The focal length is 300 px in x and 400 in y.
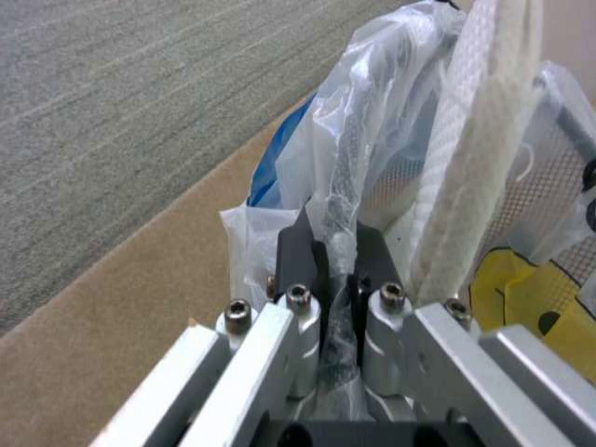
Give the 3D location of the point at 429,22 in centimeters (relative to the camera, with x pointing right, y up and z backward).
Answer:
(5.8, 6.9, -13.4)

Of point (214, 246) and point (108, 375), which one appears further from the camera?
point (214, 246)

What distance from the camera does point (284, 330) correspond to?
83mm

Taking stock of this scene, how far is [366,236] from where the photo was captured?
0.418 feet

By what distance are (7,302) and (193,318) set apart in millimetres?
248

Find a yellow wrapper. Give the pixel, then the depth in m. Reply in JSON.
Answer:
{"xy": [522, 298], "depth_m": 0.212}

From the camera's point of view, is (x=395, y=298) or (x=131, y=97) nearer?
(x=395, y=298)

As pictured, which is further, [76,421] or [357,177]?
[76,421]

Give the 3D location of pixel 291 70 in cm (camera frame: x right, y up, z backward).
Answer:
(-2.2, 30.1, -77.1)

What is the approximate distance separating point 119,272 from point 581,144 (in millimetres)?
535

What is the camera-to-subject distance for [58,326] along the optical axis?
0.42m

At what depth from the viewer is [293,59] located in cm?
79.0

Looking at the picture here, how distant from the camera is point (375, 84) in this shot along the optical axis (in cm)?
12.5

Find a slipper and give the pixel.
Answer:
(472, 155)

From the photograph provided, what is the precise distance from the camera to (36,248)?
1.470 ft

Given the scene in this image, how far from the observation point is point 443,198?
10.8 centimetres

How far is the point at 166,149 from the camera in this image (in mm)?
579

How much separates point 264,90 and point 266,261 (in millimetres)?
614

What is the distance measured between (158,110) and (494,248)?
1.996ft
